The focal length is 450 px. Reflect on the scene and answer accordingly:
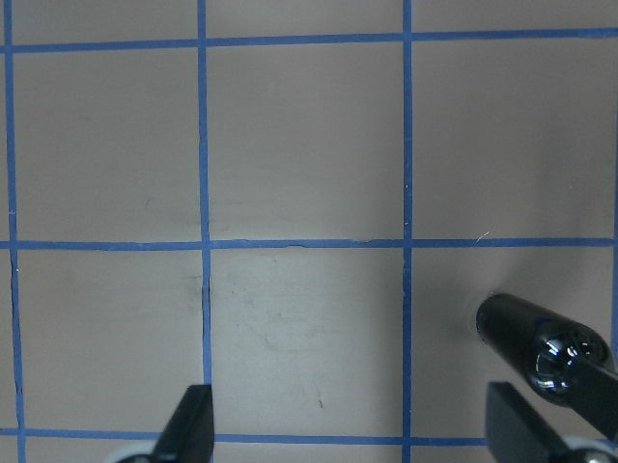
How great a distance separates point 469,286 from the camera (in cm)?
52.4

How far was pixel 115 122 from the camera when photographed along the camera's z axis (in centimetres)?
53.6

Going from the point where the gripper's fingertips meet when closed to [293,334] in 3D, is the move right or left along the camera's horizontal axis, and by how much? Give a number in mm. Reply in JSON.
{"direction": "left", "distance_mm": 36}

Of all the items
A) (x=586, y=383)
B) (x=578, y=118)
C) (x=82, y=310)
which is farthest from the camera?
(x=82, y=310)

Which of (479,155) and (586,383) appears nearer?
(586,383)

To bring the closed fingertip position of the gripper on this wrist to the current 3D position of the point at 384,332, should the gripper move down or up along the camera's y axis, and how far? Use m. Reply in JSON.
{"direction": "down", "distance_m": 0.062}

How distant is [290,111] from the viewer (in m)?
0.53

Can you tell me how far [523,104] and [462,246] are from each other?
17.7 centimetres

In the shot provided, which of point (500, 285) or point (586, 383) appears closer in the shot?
point (586, 383)

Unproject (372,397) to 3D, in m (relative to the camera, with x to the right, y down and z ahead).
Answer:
(0.071, 0.200, 0.535)

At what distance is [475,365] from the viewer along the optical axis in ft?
1.73

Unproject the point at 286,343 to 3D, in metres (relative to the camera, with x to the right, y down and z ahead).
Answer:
(-0.032, 0.136, 0.538)

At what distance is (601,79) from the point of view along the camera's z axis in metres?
0.51

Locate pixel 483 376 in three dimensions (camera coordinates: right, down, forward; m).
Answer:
(0.201, 0.173, 0.527)

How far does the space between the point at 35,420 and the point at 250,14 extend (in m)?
0.56

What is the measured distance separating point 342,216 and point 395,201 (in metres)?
0.07

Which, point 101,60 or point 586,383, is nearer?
point 586,383

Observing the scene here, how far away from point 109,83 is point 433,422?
1.842ft

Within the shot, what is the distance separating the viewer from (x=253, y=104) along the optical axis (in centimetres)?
52.7

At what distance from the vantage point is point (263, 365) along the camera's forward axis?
0.54m

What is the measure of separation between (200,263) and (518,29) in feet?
1.50

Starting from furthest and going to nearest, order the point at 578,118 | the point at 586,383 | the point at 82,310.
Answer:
the point at 82,310
the point at 578,118
the point at 586,383

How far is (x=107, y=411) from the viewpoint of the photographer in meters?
0.55

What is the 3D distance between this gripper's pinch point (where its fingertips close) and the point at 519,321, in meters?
0.32

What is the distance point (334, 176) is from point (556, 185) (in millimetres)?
255

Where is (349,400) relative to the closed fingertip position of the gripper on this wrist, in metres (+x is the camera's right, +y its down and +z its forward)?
(0.031, 0.146, 0.376)

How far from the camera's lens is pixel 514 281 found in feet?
1.71
